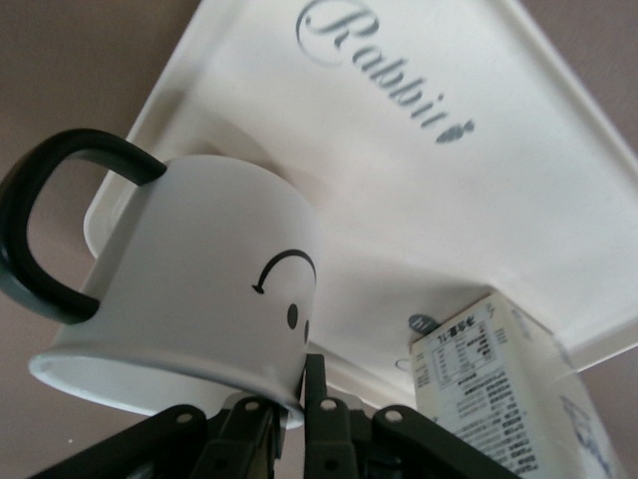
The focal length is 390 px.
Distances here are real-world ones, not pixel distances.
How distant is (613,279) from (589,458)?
10.6 cm

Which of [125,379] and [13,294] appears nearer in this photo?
[13,294]

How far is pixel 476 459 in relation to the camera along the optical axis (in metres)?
0.09

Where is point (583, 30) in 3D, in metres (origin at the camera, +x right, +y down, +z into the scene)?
(0.101, -0.083, 0.149)

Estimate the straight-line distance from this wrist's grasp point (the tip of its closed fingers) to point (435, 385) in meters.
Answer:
0.10

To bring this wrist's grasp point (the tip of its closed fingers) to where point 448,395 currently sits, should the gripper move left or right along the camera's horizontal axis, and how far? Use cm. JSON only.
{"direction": "right", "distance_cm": 8.1}

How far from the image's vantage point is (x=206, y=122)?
0.561 ft

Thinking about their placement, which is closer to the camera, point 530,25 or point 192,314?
point 192,314

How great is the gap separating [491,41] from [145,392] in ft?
0.67

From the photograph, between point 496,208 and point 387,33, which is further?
point 496,208

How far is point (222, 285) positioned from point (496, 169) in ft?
0.46

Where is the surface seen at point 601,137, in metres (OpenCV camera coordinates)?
(0.126, -0.048, 0.172)

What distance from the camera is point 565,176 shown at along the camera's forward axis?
0.18m

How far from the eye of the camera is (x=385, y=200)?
19.5 centimetres

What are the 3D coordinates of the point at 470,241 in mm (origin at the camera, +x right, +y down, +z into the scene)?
(81, -1, 210)

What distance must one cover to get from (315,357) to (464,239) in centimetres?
10.7

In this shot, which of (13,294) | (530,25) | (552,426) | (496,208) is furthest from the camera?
(496,208)

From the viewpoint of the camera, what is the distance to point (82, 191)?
197mm

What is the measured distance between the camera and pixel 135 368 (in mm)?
166

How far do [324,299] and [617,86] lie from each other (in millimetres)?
177

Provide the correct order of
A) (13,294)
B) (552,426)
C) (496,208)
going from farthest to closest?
(496,208) → (552,426) → (13,294)

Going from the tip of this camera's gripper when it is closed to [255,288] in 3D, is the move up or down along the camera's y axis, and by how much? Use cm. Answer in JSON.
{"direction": "up", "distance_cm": 4.8}

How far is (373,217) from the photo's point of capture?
201 millimetres

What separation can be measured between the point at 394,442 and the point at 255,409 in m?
0.04

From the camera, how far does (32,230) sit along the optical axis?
0.21m

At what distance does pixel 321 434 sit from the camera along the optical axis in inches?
3.91

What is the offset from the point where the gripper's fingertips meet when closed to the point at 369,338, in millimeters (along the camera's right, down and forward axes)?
(42, 2, 98)
